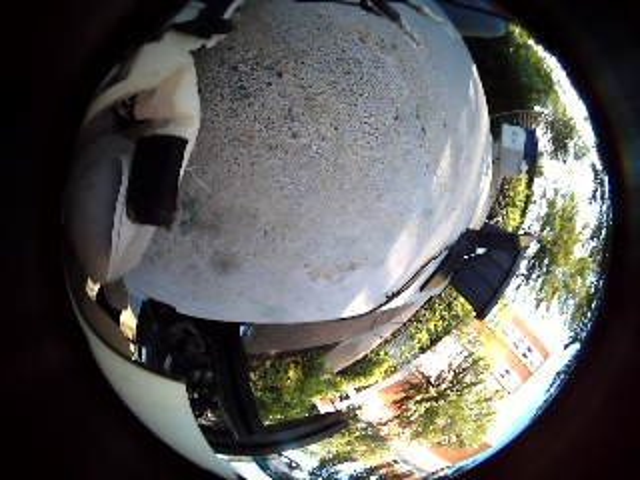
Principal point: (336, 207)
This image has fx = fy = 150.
1. How far from the camera would you say the spot at pixel (345, 355) is?
From where the picture was taken, the spot at pixel (345, 355) is about 98.4in away.
2. How far from the camera would you say the spot at pixel (459, 147) is?
From where the picture was taken, the spot at pixel (459, 147) is about 6.6in away.
3. How far from the camera would you say the spot at pixel (343, 317) is?
From where the picture was taken, the spot at pixel (343, 317) is about 10.1in away.
4. How far from the camera would you say the spot at pixel (213, 315) is?
From where the picture was taken, the spot at pixel (213, 315) is about 4.8in away.
5. How far from the camera would you say the spot at pixel (419, 231) is?
From where the picture was taken, the spot at pixel (419, 231) is about 8.3in away.
6. How far from the camera would you say the spot at pixel (417, 127) is?
From where the picture was taken, the spot at pixel (417, 127) is about 4.6in away.
